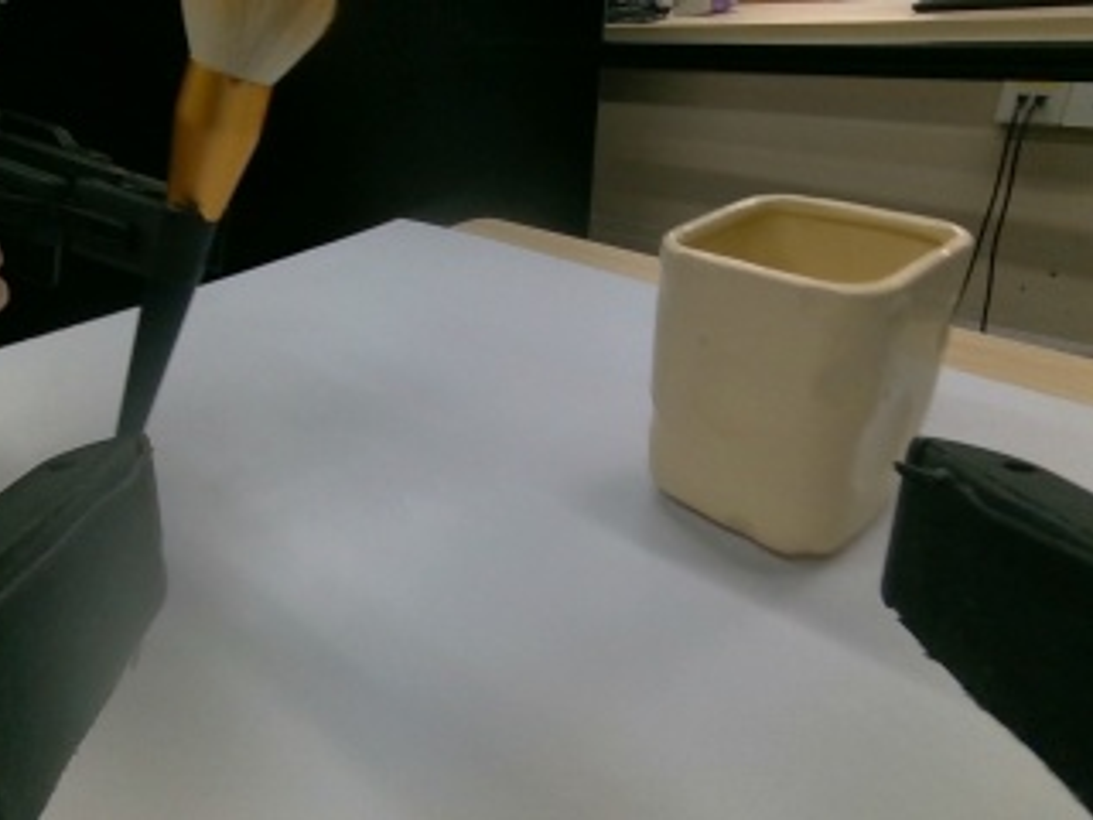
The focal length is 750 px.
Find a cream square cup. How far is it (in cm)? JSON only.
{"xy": [807, 281], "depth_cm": 21.9}
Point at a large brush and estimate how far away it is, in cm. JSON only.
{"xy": [251, 35], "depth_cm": 20.0}
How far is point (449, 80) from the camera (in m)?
1.14
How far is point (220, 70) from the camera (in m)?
0.21
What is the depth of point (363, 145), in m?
1.07
